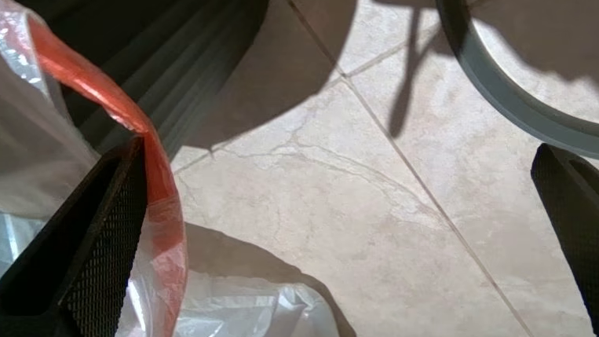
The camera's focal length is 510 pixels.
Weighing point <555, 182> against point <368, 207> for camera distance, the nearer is point <555, 182>.
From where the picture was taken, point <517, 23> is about twelve inches away.
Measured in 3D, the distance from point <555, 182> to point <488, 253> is thirteen inches.
